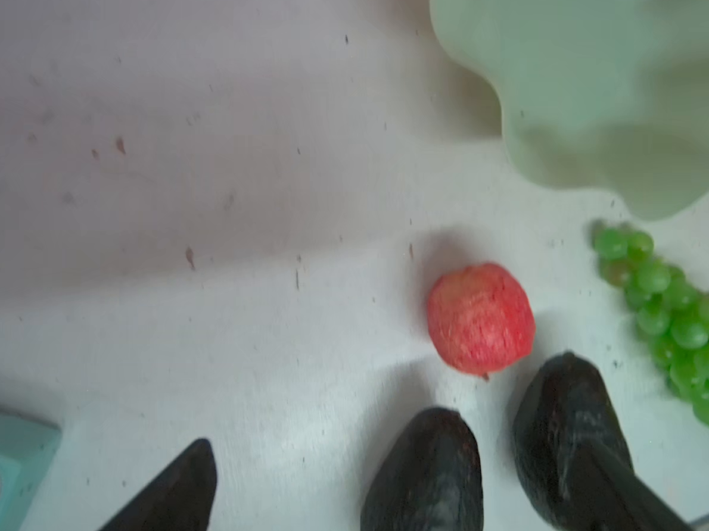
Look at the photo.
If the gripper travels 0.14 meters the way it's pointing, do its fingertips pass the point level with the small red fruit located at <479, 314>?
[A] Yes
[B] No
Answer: A
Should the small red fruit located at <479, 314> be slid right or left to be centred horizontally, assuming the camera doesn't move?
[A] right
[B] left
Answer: B
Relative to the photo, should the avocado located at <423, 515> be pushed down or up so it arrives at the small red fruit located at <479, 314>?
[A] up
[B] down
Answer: A
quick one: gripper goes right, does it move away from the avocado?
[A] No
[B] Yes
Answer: A
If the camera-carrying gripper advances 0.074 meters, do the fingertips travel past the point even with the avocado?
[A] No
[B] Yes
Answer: B
